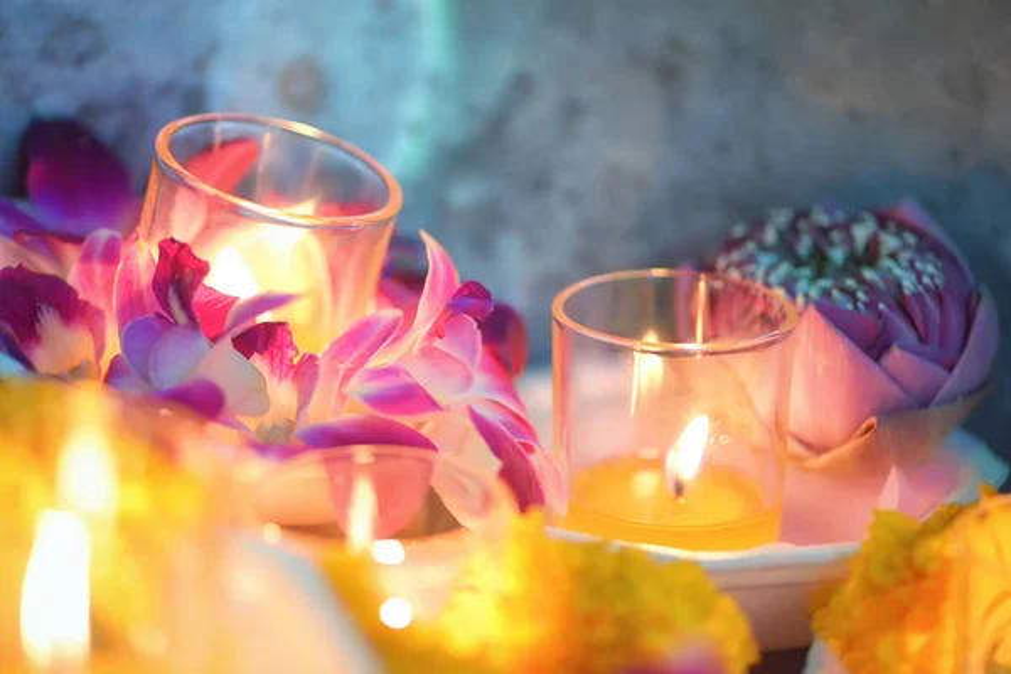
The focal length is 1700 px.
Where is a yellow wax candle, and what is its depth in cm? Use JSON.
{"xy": [666, 514], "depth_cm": 36.2}
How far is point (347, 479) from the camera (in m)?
0.268
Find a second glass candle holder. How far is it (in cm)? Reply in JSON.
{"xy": [671, 408], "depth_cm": 37.3}
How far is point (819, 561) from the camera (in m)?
0.324
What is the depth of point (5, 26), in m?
0.388
